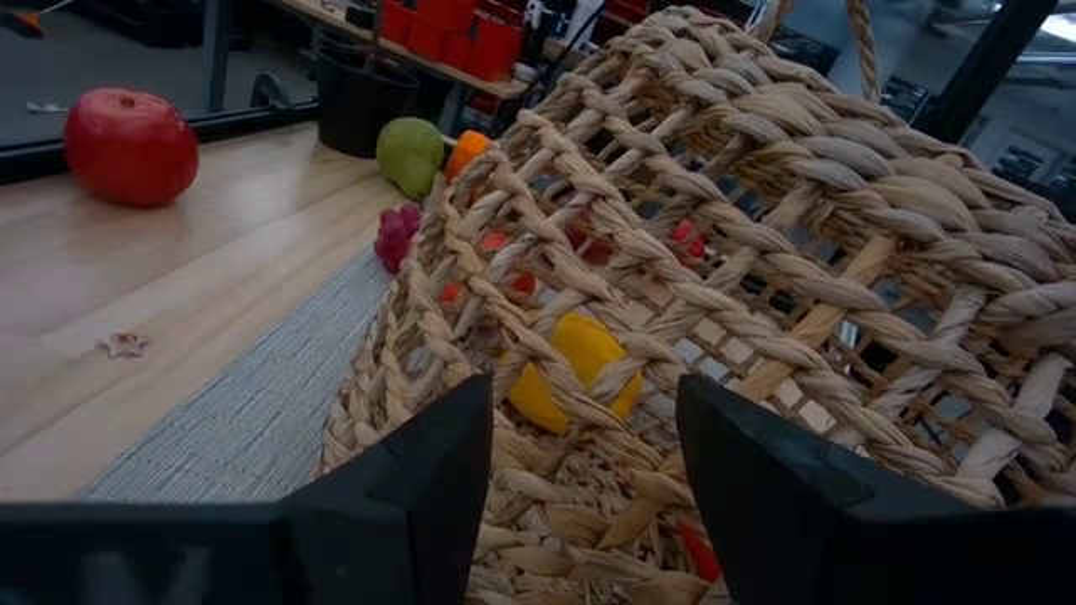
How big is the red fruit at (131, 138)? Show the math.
Physical size ≈ 8.1 cm
Edge pixels: (131, 91), (131, 204)
Size in pixels = 204 − 91 = 113 px
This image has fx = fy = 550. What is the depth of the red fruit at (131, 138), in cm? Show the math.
Distance from the camera = focal length × physical size / size in pixels = 550 × 8.1 / 113 = 39.4 cm
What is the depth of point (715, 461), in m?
0.09
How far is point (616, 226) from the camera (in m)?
0.14
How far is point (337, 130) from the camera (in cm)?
67.8
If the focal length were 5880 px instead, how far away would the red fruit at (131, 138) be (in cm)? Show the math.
Distance from the camera = focal length × physical size / size in pixels = 5880 × 8.1 / 113 = 421.5 cm
